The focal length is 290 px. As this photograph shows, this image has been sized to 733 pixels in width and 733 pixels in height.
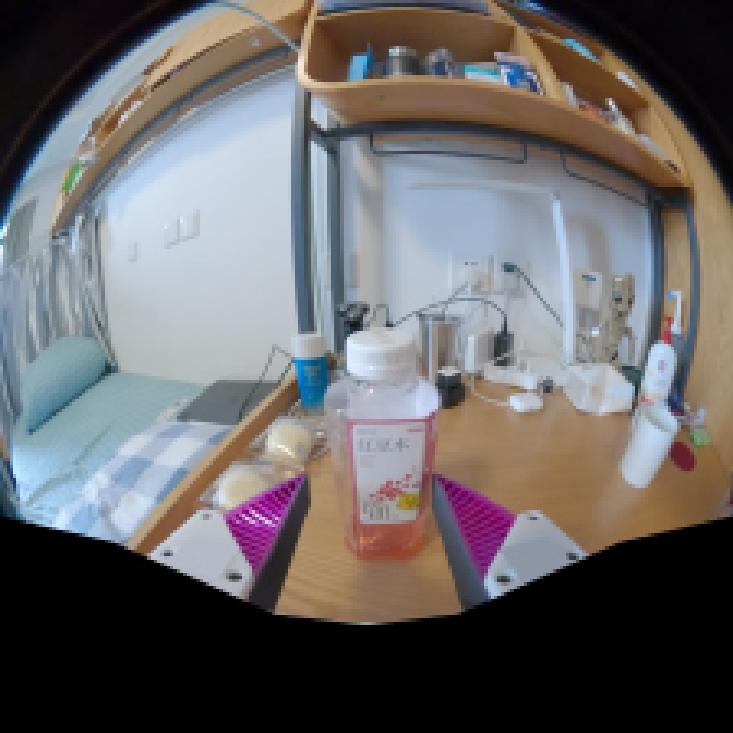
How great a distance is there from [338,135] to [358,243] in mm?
248

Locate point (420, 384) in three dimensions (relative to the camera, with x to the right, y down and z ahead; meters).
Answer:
(0.031, 0.011, 0.165)

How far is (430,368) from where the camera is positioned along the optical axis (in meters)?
0.500

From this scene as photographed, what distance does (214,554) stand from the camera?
0.224 ft

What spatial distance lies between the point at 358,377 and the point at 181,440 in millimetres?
405

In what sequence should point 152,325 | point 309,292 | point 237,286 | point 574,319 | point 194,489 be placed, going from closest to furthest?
1. point 194,489
2. point 309,292
3. point 574,319
4. point 237,286
5. point 152,325

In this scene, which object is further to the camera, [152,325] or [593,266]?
[152,325]

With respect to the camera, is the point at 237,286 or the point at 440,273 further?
the point at 237,286

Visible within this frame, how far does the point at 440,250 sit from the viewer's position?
55.2 cm

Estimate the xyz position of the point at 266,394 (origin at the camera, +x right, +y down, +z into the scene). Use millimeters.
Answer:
(-239, 68, 651)

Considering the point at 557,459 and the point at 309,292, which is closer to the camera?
the point at 557,459

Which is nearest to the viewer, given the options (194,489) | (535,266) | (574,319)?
(194,489)

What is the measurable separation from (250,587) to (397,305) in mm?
600

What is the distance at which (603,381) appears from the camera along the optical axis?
367 millimetres

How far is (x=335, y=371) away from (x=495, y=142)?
1.889 feet

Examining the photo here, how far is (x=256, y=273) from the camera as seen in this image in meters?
0.661

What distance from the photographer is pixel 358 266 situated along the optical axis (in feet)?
1.978

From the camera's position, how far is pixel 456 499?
12.2 cm

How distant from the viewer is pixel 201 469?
249mm

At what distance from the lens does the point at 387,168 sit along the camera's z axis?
509mm

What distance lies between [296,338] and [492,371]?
36.4cm

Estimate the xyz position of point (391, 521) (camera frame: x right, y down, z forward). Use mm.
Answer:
(16, 107, 174)

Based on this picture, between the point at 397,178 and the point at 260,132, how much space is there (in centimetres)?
41.5
